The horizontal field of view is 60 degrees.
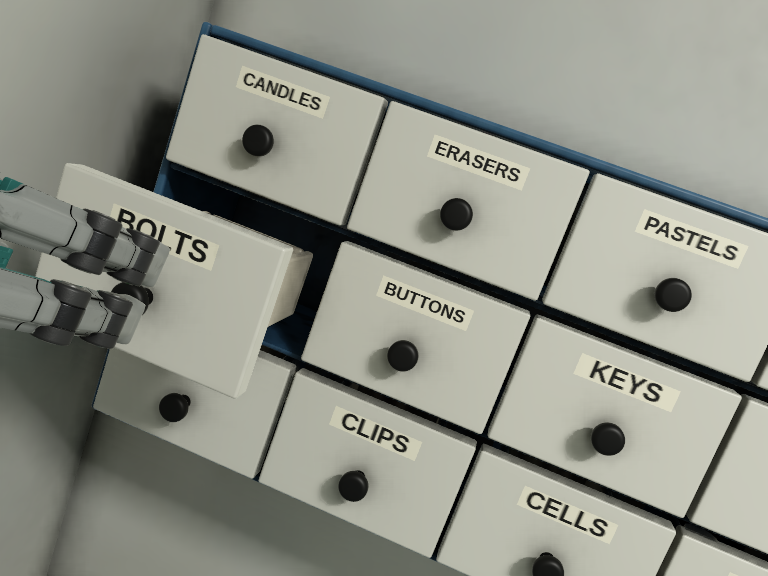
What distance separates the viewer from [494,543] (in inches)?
19.30

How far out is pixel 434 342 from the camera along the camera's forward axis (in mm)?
480

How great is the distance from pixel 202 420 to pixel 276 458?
6.6 cm

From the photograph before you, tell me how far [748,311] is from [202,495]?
571mm

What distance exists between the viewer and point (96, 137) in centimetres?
56.5

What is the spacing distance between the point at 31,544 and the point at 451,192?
1.997ft

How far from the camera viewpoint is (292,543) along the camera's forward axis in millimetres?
718

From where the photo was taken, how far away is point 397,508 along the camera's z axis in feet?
1.643

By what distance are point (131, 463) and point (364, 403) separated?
1.251 feet

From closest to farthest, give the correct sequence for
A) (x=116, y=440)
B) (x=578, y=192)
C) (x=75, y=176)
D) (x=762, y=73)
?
(x=75, y=176) → (x=578, y=192) → (x=762, y=73) → (x=116, y=440)

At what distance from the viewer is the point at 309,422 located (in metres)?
0.506

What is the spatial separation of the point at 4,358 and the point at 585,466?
1.562 feet

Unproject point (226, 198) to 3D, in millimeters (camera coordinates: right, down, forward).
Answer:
(-154, -88, 648)

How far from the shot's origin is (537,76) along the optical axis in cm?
61.3

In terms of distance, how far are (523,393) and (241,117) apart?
286mm

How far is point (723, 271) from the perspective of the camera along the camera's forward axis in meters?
0.438

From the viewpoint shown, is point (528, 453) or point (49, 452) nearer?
point (528, 453)

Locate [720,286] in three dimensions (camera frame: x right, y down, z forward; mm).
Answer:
(223, -1, 440)

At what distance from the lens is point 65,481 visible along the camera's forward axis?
2.429 feet

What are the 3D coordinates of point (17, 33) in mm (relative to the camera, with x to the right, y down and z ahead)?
(-246, -171, 444)

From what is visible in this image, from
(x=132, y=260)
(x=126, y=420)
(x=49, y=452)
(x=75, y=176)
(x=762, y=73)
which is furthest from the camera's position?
(x=49, y=452)

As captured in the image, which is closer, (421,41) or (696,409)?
(696,409)
